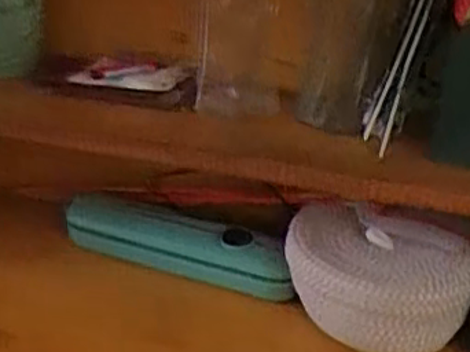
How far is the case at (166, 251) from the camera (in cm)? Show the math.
Endpoints: (65, 212), (290, 275)
Actual span ≈ 29.3 cm
Apparent span = √((290 − 65)² + (275 − 212)²) = 234 px
Focal length ≈ 780 px
Depth = focal length × actual span ÷ apparent span = 780 × 29.3 ÷ 234 = 97.7 cm
